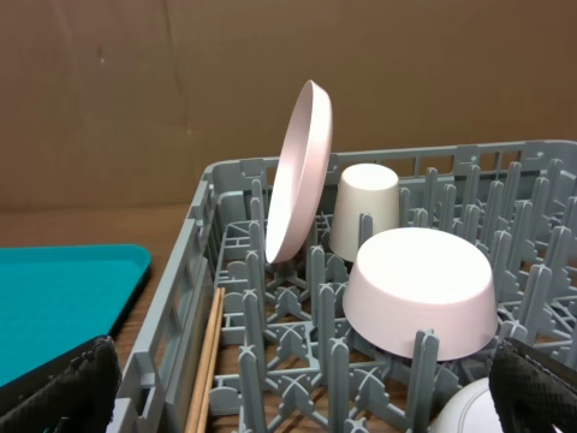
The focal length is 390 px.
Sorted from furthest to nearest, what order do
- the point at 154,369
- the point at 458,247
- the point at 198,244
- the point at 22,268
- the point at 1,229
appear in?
the point at 1,229
the point at 22,268
the point at 198,244
the point at 458,247
the point at 154,369

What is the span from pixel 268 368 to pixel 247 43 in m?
0.433

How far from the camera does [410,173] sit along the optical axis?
1.715 feet

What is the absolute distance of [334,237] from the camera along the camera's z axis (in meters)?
0.413

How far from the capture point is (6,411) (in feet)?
0.206

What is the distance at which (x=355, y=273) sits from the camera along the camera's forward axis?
0.297 metres

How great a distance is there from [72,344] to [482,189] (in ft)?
1.697

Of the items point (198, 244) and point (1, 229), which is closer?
point (198, 244)

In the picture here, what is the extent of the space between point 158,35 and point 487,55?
46.7 centimetres

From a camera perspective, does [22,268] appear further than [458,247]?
Yes

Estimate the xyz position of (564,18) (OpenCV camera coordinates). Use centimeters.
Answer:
(38.6, -27.7, 52.4)

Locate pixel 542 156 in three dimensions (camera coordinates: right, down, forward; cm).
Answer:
(34.2, -8.0, 50.8)

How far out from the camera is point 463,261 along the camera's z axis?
0.938 feet

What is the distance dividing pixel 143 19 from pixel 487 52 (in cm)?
48.4

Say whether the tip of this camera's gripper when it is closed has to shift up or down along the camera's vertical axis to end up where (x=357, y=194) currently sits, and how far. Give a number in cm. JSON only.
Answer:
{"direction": "up", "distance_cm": 5.6}

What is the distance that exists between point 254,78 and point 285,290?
13.28 inches

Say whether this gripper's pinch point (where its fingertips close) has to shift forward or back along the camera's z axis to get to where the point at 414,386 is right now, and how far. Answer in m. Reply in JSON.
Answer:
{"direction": "forward", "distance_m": 0.148}

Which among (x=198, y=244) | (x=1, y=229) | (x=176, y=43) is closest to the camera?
(x=198, y=244)

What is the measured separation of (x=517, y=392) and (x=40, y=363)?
15.33 inches

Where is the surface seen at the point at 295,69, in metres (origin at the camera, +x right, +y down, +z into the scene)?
(0.010, -0.211, 0.558)

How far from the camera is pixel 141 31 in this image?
540 millimetres

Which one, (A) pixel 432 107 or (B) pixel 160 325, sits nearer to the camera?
(B) pixel 160 325

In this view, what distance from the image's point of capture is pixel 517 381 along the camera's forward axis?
0.082 m

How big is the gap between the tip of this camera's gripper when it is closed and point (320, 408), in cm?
22.1

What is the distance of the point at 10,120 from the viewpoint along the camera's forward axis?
1.960ft

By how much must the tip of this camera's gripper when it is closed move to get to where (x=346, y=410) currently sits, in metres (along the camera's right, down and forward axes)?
(0.033, 0.087, 0.147)

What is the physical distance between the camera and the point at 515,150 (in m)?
0.510
